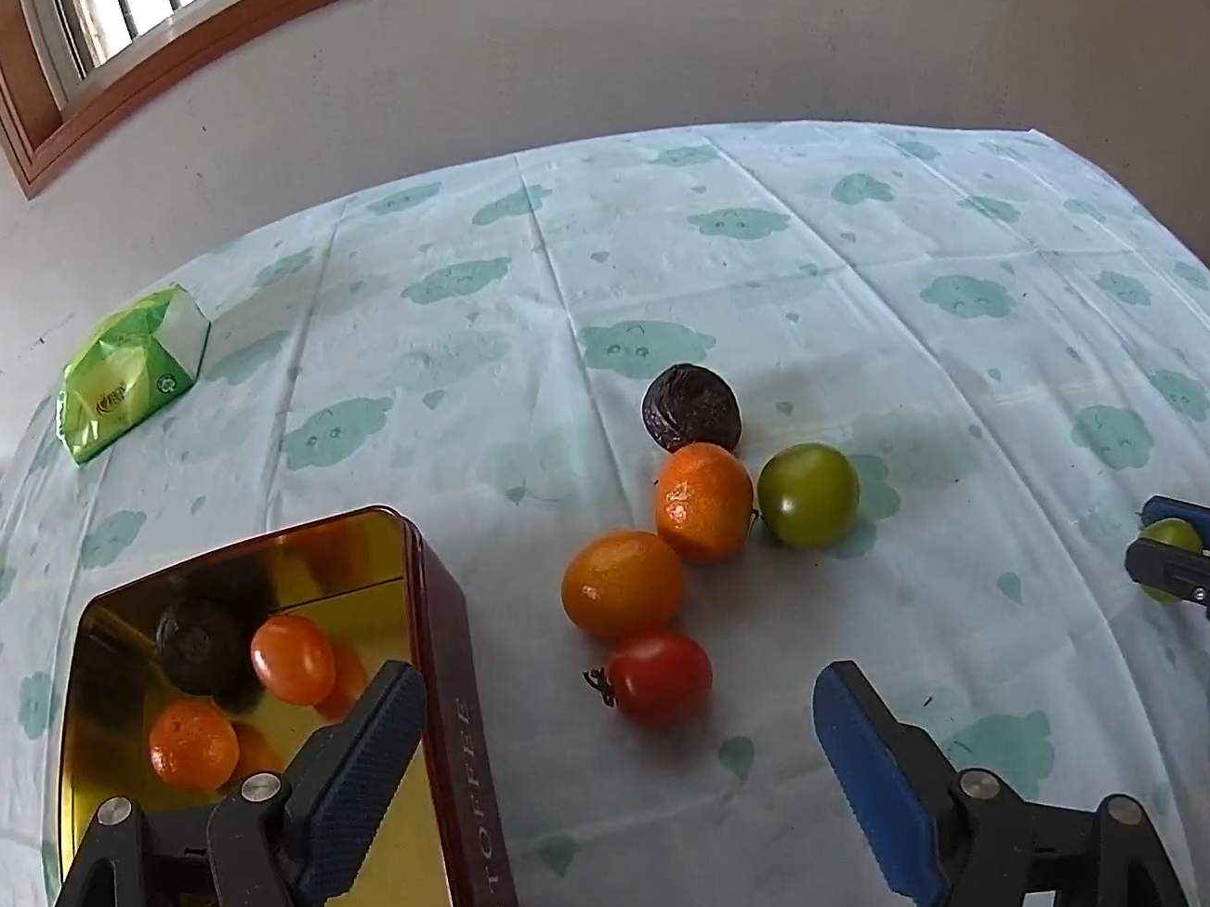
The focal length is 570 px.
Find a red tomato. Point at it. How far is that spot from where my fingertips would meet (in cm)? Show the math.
Where the fingertips would meet: at (619, 664), depth ≈ 13.1 cm
Red tomato: at (658, 679), depth ≈ 16.1 cm
Forward = object depth - fingertip depth = 16.1 - 13.1 = 3.0 cm
Right of the fingertips ≈ 1.1 cm
Down from the fingertips ≈ 1.3 cm
Total distance = √(forward² + right² + down²) = √(3.0² + 1.1² + 1.3²) = 3.4 cm
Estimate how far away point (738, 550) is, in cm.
20.6
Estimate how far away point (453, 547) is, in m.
0.220
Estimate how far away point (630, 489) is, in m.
0.226
